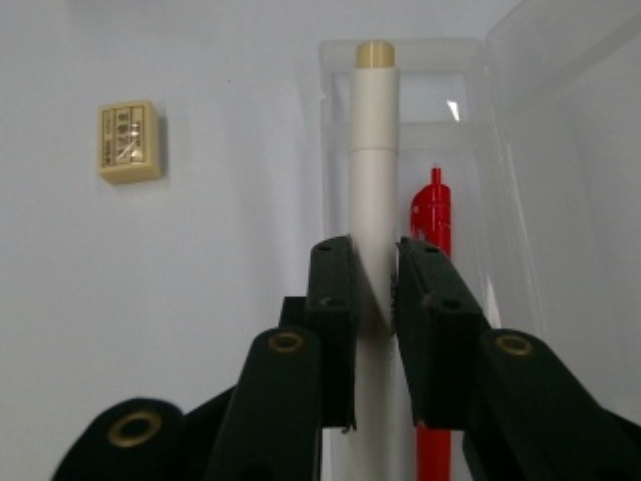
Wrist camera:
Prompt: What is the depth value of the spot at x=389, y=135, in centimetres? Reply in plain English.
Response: Measured from the camera, the spot at x=389, y=135 is 9.8cm away.

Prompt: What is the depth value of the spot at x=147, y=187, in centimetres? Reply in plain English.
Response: The spot at x=147, y=187 appears at a camera distance of 18.9cm.

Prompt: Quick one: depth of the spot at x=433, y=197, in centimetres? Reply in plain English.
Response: The range from the camera to the spot at x=433, y=197 is 17.1cm.

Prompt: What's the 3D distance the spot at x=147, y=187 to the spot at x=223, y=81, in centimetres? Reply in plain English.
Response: As the crow flies, the spot at x=147, y=187 to the spot at x=223, y=81 is 6.2cm.

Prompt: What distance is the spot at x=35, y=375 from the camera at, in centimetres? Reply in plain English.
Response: The camera sees the spot at x=35, y=375 at a depth of 16.6cm.

